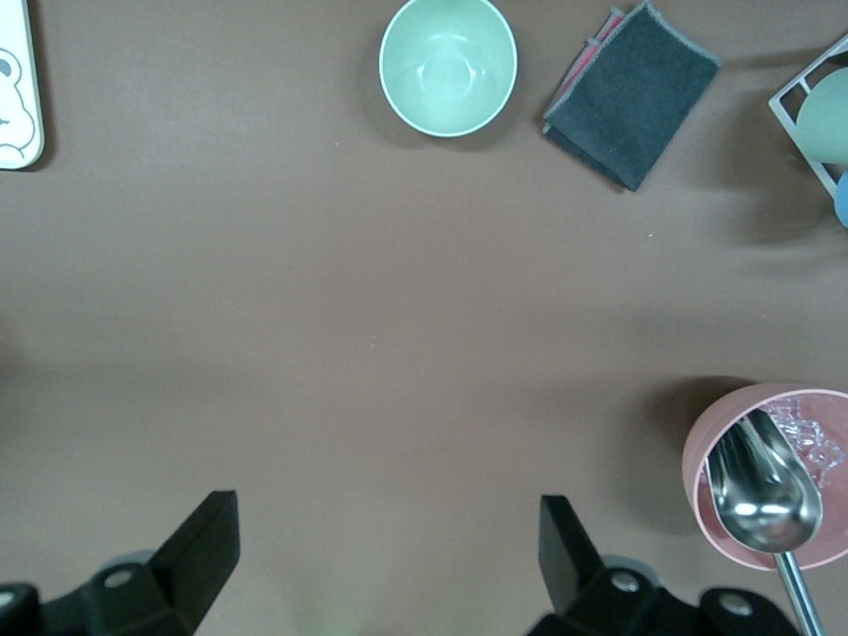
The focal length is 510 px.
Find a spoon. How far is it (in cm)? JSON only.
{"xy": [766, 497], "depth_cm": 51.9}
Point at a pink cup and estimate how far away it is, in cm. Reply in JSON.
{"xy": [823, 404], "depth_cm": 52.3}
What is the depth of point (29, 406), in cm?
57.6
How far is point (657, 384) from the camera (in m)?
0.563
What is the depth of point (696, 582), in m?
0.623
